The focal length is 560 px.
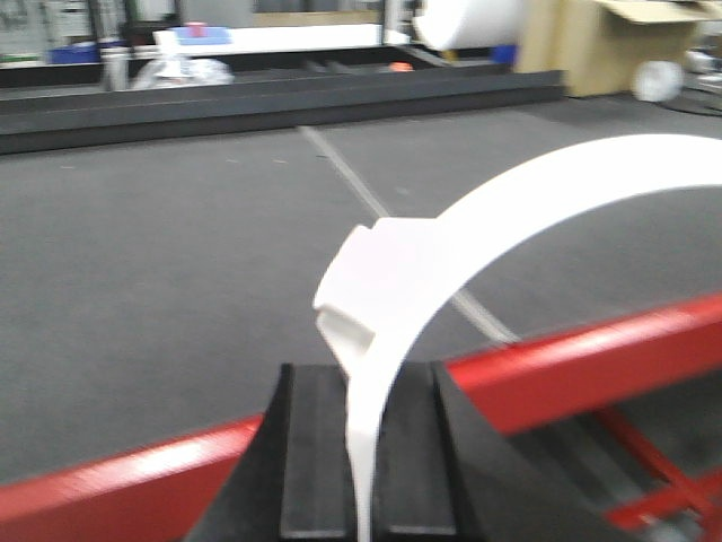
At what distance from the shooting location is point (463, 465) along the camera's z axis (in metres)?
0.08

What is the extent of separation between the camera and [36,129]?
42.48 inches

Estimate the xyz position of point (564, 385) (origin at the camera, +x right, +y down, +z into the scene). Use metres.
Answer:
(0.213, 0.132, 0.575)

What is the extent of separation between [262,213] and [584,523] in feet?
3.23

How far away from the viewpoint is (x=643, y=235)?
0.83 meters

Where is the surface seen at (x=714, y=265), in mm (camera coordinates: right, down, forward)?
(478, 12, 752)

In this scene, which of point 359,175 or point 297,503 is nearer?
point 297,503

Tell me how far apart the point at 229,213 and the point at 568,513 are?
999 millimetres

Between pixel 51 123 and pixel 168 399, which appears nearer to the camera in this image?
pixel 168 399

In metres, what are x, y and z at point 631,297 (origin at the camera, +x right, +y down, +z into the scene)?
(0.336, 0.050, 0.689)

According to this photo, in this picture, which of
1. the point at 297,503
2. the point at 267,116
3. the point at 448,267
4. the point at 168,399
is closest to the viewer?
the point at 297,503

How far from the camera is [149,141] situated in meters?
1.27

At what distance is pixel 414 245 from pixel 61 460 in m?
0.45

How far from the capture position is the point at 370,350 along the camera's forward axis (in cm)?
9.9

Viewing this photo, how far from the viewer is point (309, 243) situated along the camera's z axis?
895 millimetres

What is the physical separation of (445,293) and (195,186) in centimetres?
111.8

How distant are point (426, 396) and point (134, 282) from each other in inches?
28.03

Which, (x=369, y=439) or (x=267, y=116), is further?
(x=267, y=116)

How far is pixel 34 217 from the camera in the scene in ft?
3.32

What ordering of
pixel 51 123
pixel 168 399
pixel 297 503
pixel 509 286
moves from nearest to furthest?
1. pixel 297 503
2. pixel 168 399
3. pixel 509 286
4. pixel 51 123

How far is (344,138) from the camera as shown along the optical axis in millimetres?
1249

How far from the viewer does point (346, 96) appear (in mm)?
1332

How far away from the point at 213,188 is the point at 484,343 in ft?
2.45
